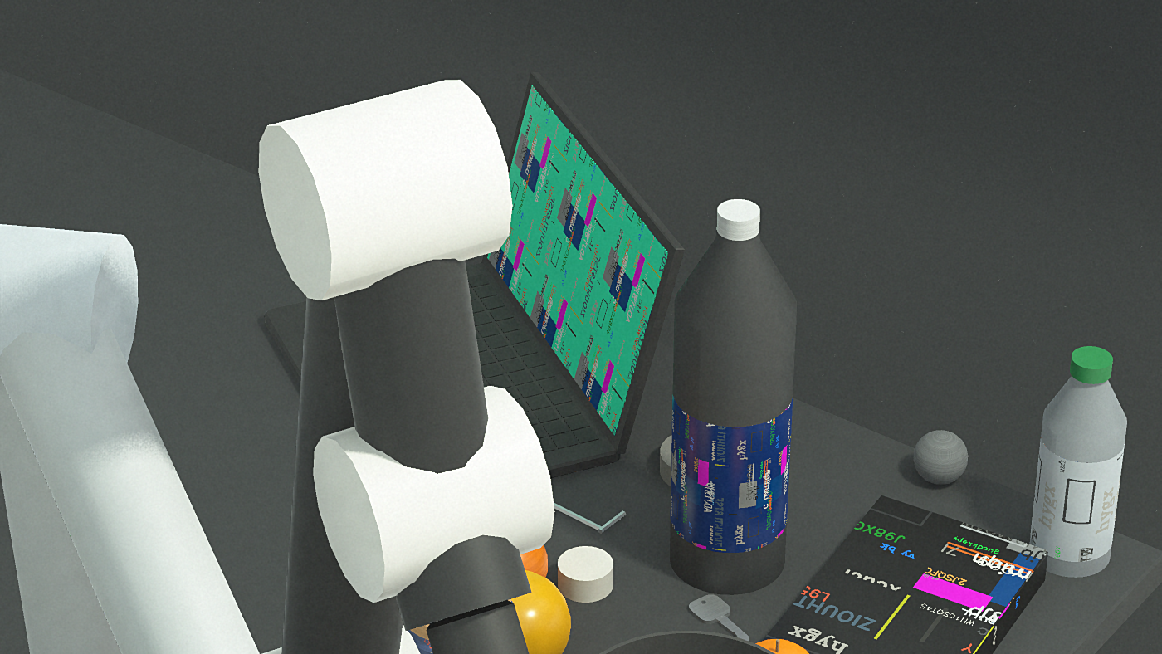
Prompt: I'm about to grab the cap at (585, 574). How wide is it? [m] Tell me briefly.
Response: Just about 0.04 m.

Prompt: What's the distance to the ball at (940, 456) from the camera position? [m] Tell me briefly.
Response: Approximately 2.27 m.

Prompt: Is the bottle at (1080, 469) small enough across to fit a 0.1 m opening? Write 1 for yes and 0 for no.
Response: 1

